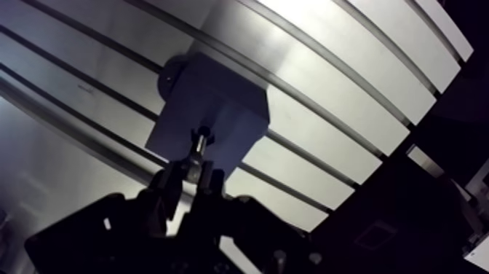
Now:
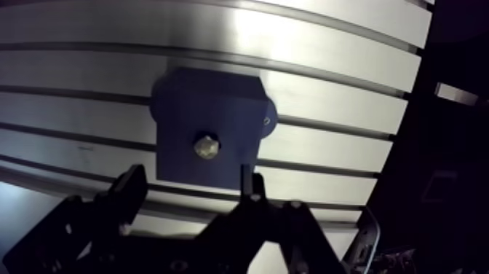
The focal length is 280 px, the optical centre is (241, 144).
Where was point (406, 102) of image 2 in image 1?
[380, 162]
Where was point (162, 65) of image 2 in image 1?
[186, 44]
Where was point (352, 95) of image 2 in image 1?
[338, 138]
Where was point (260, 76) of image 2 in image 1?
[267, 91]
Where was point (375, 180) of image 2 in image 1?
[327, 215]
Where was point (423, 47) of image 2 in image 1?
[416, 123]
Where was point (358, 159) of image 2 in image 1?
[319, 193]
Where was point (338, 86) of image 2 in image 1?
[329, 126]
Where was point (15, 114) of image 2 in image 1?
[29, 29]
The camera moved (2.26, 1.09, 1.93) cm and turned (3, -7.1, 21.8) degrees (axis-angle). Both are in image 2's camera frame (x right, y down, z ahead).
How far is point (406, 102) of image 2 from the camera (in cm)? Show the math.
Match in image 1: (380, 162)
Lens distortion: too large to triangulate
Depth ≈ 25.8 cm
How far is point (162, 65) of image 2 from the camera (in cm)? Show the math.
Match in image 1: (186, 44)
Lens distortion: too large to triangulate
Depth ≈ 23.8 cm
